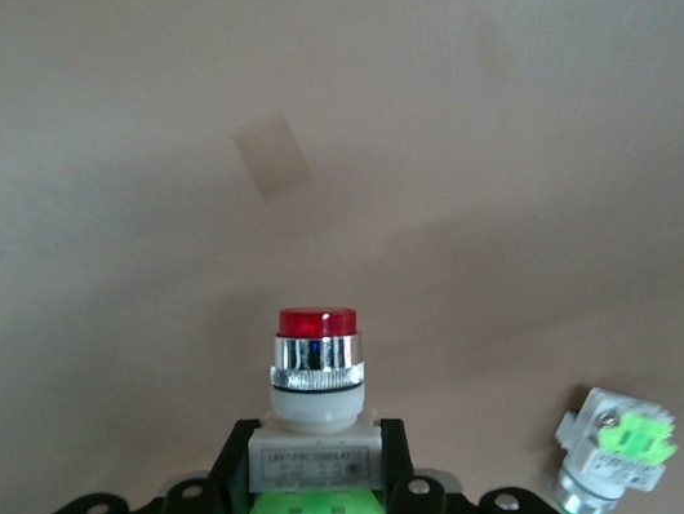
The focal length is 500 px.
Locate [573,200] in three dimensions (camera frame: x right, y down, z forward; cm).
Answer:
(10.1, -2.5, 21.6)

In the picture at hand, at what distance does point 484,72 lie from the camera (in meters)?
0.201

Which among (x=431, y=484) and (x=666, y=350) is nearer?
(x=431, y=484)

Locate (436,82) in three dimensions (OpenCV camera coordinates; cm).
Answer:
(3.9, -7.1, 20.2)

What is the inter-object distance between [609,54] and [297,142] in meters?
0.132

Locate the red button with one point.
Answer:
[316, 389]

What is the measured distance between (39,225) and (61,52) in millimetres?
73

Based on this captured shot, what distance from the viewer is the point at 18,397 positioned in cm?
24.1

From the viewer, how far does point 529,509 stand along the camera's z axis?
104mm

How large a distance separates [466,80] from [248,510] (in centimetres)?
17.4

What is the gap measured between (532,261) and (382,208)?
0.072 m

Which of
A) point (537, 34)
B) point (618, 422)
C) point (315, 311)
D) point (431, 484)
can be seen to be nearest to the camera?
point (431, 484)

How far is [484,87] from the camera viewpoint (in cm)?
20.3

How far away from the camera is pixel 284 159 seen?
0.690 feet

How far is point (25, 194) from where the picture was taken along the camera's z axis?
8.41 inches

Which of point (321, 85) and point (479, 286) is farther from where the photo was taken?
point (479, 286)

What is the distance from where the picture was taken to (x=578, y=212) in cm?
21.8

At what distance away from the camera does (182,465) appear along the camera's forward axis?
0.830 feet
